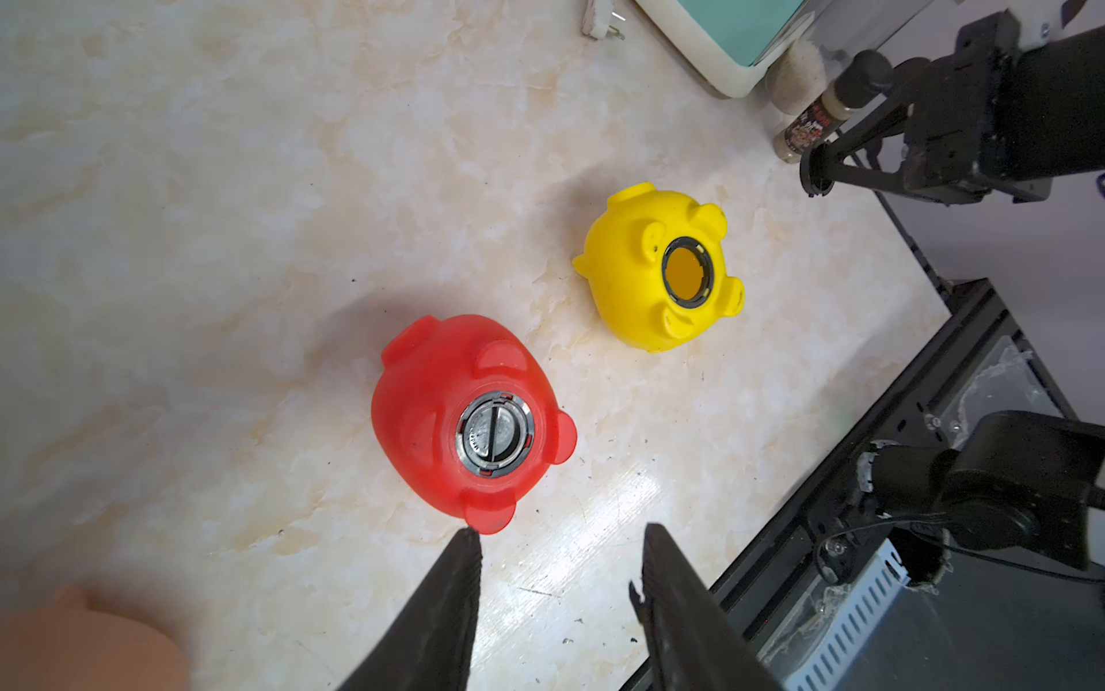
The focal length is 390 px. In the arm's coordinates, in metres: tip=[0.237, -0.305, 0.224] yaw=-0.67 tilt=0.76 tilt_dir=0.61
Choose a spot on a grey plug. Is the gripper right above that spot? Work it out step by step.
Grey plug: pixel (492, 440)
Where the gripper would land: (497, 488)
Offset right in the image: about -0.004 m
Offset up in the image: about 0.024 m
Image right, in the arm's axes = (cos(yaw), sin(yaw)) = (cos(-0.67), sin(-0.67)) = (0.784, -0.621)
Image up, in the arm's axes = (-sin(yaw), cos(yaw)) = (0.621, 0.784)
Move = offset right * image right + offset up * image up = -0.004 * (0.784, -0.621) + 0.024 * (0.621, 0.784) = (0.012, 0.021) m
Target = tip + move = (0.237, -0.305) + (0.012, 0.021) = (0.249, -0.284) m
Length of the move = sqrt(0.012^2 + 0.021^2) = 0.024 m
Lined up (within 0.02 m)? 0.024 >= 0.02, so no
